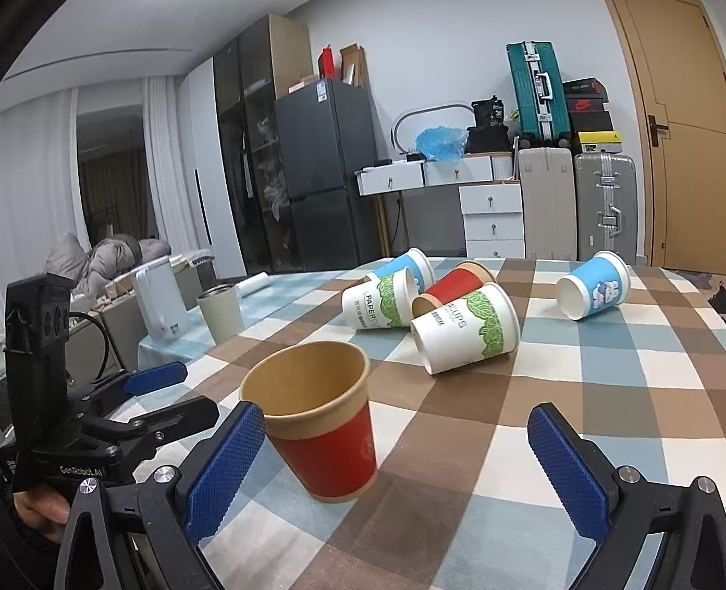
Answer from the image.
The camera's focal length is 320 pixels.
<question>Check the photo: how much farther is the surface at <452, 370> than the surface at <323, 344> in cm?</question>
<answer>9.6 cm</answer>
<question>hey which is further back, the surface at <335, 286> or the surface at <437, 454></question>
<answer>the surface at <335, 286></answer>
<question>What's the as-the-crow-flies distance from the surface at <452, 370> to the surface at <323, 344> in cm?</question>
<answer>15.2 cm</answer>
<question>i need the depth for the surface at <250, 223>
In cm, please.</question>
<answer>320.2 cm</answer>
<question>Depth comparison between the surface at <602, 404> and the surface at <234, 124>: which is farther?</question>
<answer>the surface at <234, 124></answer>
<question>The surface at <437, 454> to the surface at <250, 223>, how far in cm?</question>
<answer>337.0 cm</answer>
